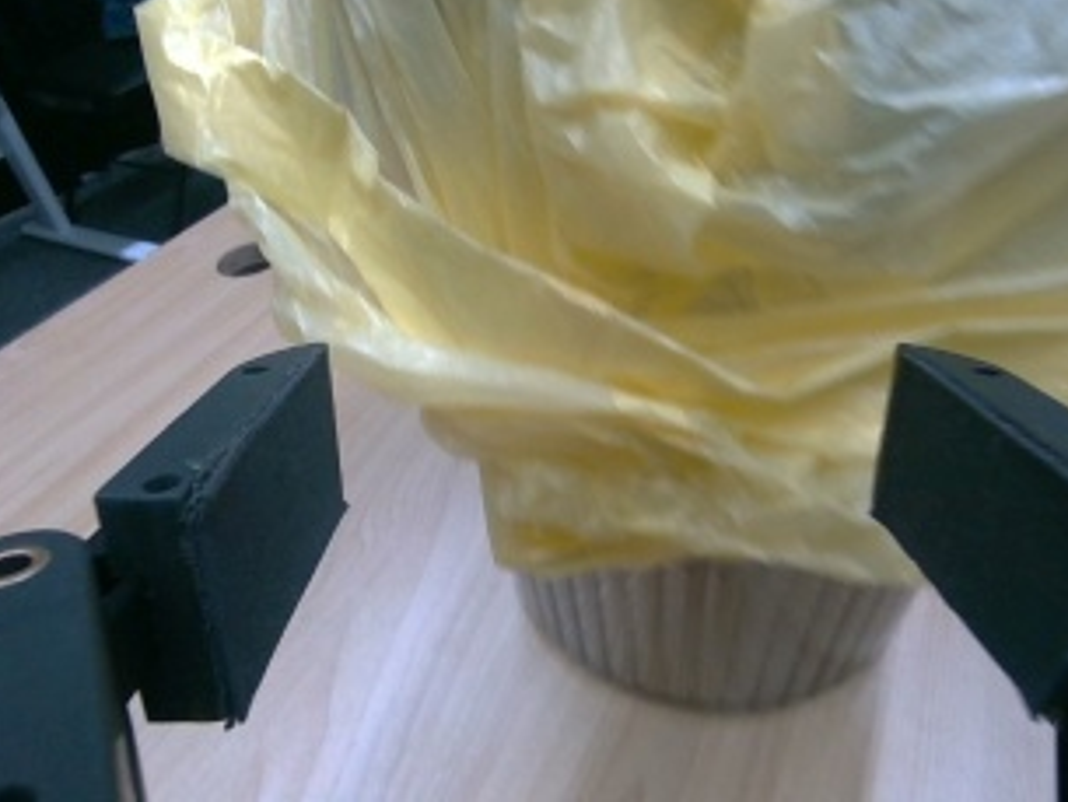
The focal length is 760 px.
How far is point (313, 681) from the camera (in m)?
0.295
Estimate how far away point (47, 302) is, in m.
1.779
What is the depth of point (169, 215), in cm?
206.5
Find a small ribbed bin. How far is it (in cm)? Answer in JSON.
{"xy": [726, 635], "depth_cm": 24.9}
